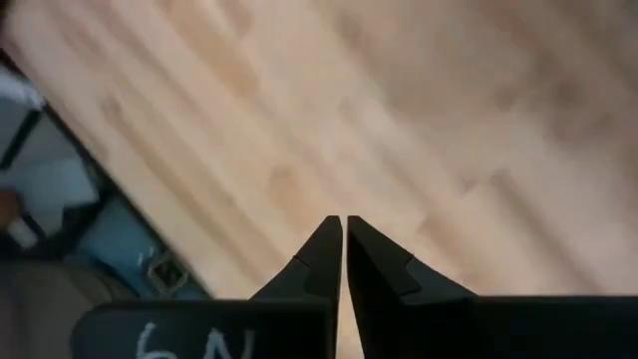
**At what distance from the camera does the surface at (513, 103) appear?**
11.7 in

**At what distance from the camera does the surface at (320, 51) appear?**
13.3 in

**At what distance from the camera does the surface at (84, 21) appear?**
16.5 in

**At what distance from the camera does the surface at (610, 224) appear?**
11.7 in

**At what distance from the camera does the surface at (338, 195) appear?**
14.8 in

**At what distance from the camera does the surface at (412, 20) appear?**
12.0 in

